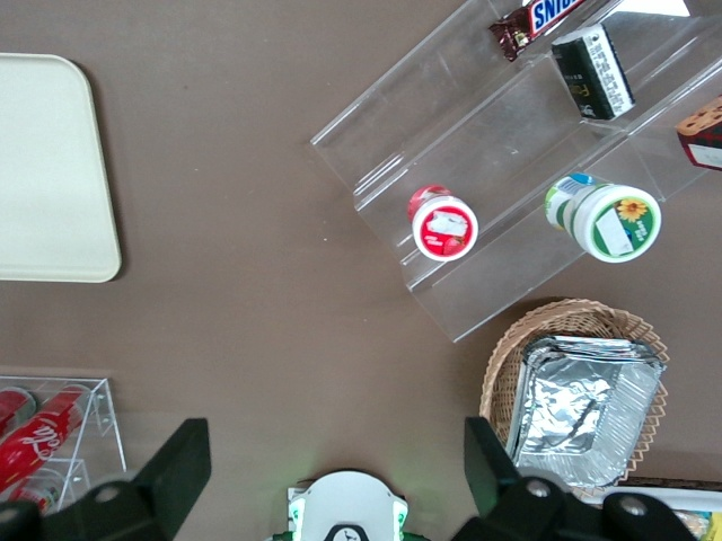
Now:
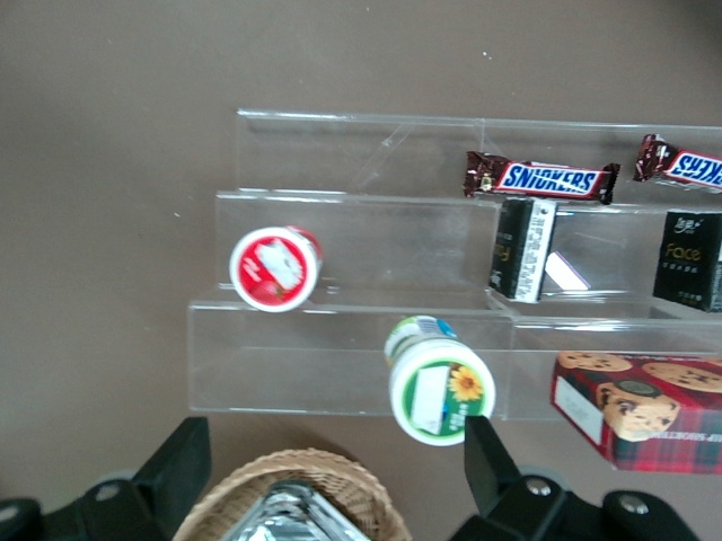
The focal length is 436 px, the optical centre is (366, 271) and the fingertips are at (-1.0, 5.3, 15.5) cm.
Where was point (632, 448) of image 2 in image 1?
out of view
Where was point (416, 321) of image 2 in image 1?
[558, 188]
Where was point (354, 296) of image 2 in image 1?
[497, 202]
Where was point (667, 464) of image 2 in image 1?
out of view
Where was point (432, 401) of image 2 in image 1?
[617, 234]
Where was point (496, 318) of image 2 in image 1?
[614, 141]
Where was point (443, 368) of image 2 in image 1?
[610, 211]
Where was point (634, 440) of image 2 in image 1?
out of view
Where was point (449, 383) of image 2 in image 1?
[620, 216]
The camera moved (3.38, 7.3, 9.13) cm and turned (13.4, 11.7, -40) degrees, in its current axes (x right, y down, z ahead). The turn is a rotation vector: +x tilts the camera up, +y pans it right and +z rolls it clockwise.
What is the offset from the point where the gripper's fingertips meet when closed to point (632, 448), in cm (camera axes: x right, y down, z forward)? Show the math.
Match in image 1: out of view, so can't triangulate
Depth ~ 23.2 cm
Right of the camera ~ 14.3 cm
Down from the camera ~ 9.6 cm
From the fingertips = (right, down, depth) - fingertips = (14.3, 9.6, 23.2) - (-1.0, 5.3, 15.5) = (15.3, 4.3, 7.7) cm
Between the fingers? no
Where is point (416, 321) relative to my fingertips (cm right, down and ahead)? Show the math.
Match in image 1: (558, 188)
Lens distortion: small
With the camera's turn undone = (558, 188) rotated by (-13.4, -11.7, 40) degrees = (442, 391)
Shift in y = 391 - 321 = 70 px
Pixels from centre = 391 - 271 = 120 px
Depth = (focal length * move down - pixels from centre * move ahead) / shift = (436 * 7.3 - 120 * 9.13) / 70 = (3182.8 - 1095.6) / 70 = 2087.2 / 70 = 29.8 cm
Right of the camera = (x - centre x) * depth / focal length = (416 - 366) * 29.8 / 436 = 3.4 cm
Down from the camera = (y - centre y) * depth / focal length = (321 - 271) * 29.8 / 436 = 3.4 cm
From the fingertips = (right, down, depth) - fingertips = (3.4, 3.4, 29.8) - (-1.0, 5.3, 15.5) = (4.4, -1.9, 14.3) cm
Between the fingers? no
